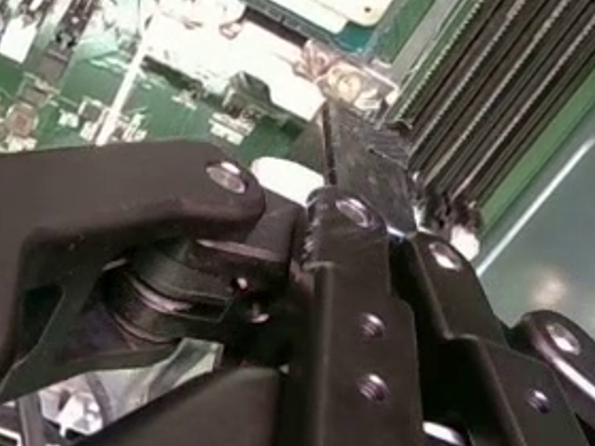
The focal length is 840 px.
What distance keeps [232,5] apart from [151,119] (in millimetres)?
43

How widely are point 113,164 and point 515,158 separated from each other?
0.17m

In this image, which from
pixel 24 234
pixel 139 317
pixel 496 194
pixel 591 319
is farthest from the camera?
pixel 496 194

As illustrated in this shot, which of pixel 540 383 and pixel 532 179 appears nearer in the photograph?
pixel 540 383

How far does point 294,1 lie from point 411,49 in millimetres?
36

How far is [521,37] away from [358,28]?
0.04 metres

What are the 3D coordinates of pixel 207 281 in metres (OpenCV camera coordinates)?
(-0.012, 0.008, 0.111)

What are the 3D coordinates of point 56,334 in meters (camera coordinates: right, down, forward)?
(-0.029, 0.013, 0.100)

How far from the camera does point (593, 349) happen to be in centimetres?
12.4

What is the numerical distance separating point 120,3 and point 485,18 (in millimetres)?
96

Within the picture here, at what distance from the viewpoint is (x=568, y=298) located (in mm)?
220

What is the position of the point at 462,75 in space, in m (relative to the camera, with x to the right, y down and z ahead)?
(0.045, -0.041, 0.230)

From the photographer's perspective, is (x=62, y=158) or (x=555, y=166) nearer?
(x=62, y=158)

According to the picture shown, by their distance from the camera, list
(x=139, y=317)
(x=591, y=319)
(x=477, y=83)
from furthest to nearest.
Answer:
(x=477, y=83) → (x=591, y=319) → (x=139, y=317)

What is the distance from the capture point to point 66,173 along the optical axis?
0.318 ft

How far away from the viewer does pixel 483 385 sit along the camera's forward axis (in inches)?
3.83

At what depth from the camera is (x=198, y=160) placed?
0.381 ft

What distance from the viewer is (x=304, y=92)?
0.22 meters

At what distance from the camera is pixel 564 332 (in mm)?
125

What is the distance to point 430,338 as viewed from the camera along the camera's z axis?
11.2 cm

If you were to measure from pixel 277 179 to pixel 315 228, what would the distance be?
1.11 inches

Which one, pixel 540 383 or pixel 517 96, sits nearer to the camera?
pixel 540 383

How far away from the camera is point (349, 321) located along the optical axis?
0.307ft
